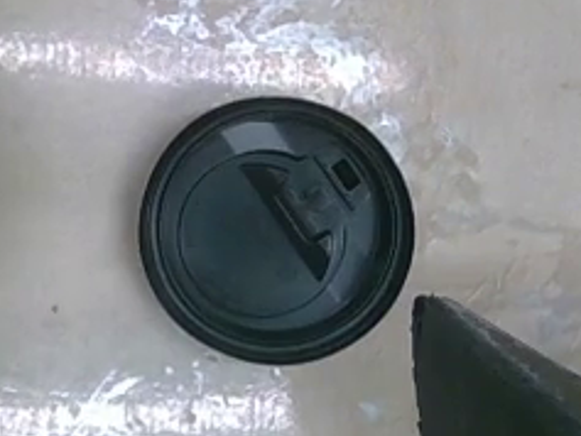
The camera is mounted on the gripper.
### is the black lid over 20 cm wide
no

### depth from camera for the black lid
Answer in centimeters.
33.9 cm

